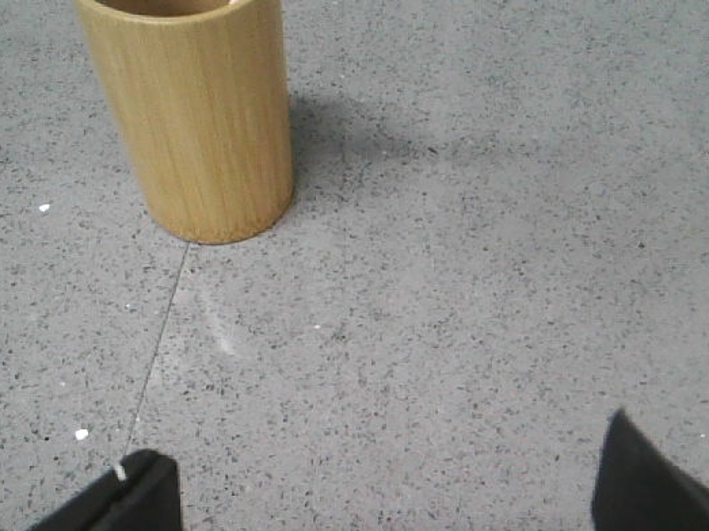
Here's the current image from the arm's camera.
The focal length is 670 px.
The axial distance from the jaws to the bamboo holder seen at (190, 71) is one hundred seventy-two millimetres.
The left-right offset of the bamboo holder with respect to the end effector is seventy-three millimetres to the left.
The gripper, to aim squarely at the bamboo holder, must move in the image up.
